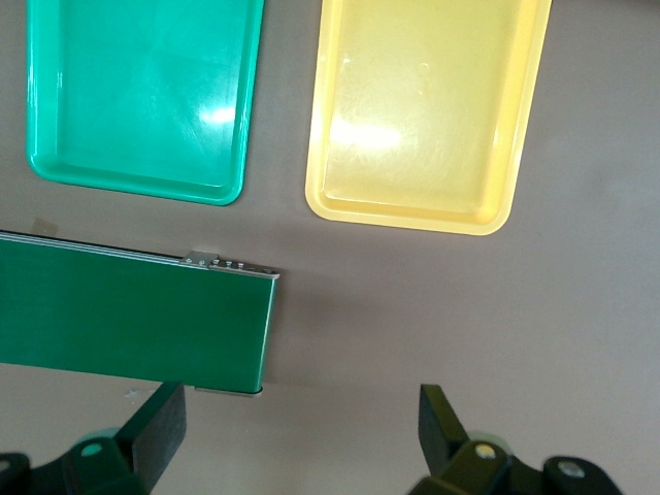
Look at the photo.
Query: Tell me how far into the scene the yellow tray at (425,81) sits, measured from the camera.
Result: About 0.499m.
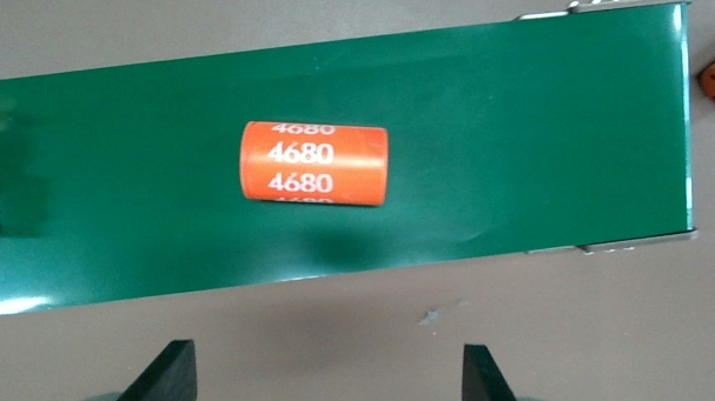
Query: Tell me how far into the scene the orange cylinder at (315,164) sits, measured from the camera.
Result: About 0.179m.
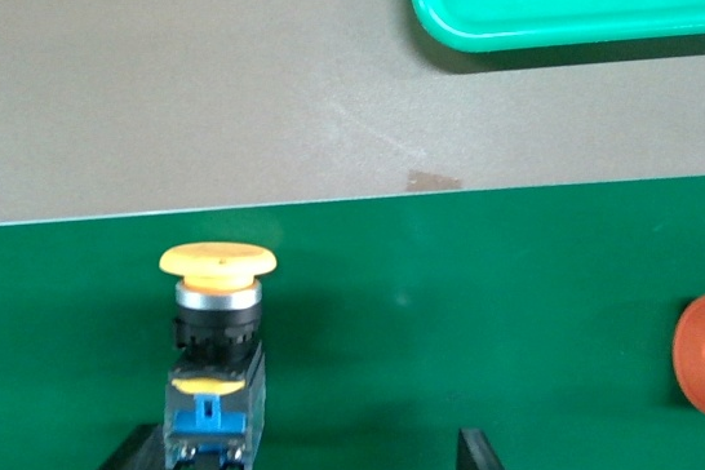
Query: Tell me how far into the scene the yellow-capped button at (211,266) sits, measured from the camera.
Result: About 0.162m.
